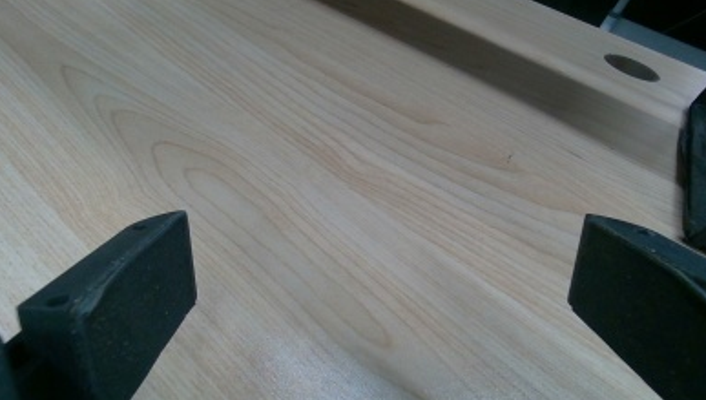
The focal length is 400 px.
Find the distance between pixel [316, 245] and the camera. (in m)
=> 0.198
Compute the depth of pixel [274, 42] in camera coordinates. (in m)
=> 0.332
Can you measure pixel [520, 243] to pixel [59, 185] (m)?
=> 0.247
